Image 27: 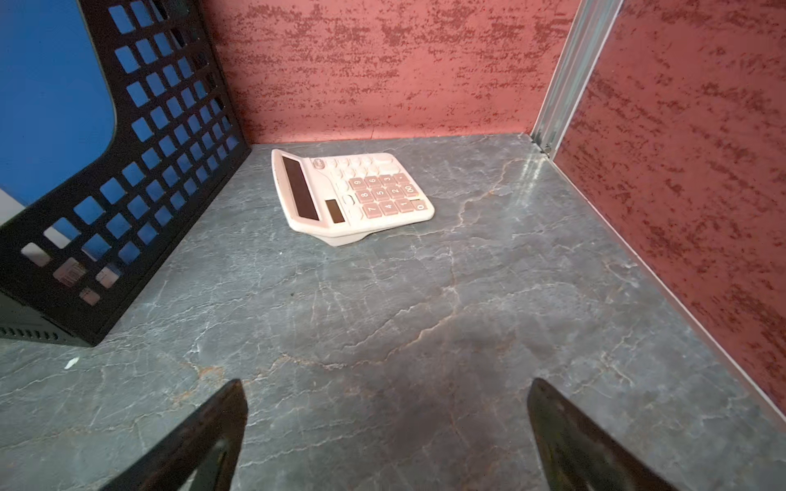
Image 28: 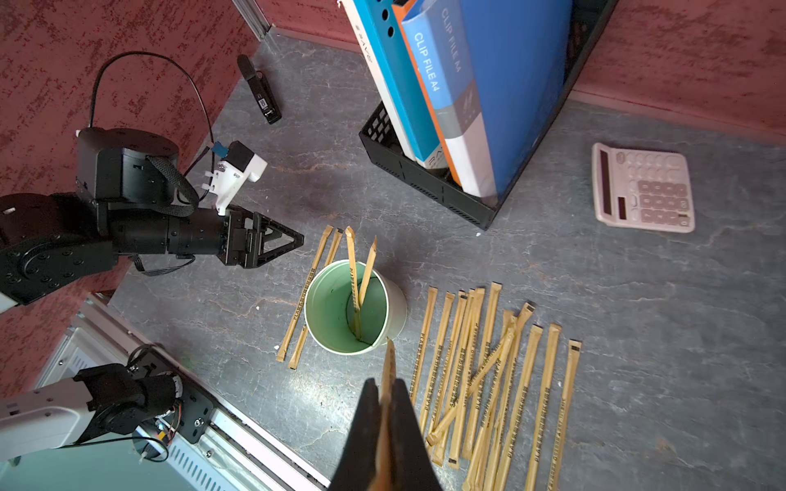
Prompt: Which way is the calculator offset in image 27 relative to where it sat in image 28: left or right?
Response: left

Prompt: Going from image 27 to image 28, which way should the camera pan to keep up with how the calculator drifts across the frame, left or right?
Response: right

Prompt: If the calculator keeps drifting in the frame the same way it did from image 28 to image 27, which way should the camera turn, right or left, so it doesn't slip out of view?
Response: left

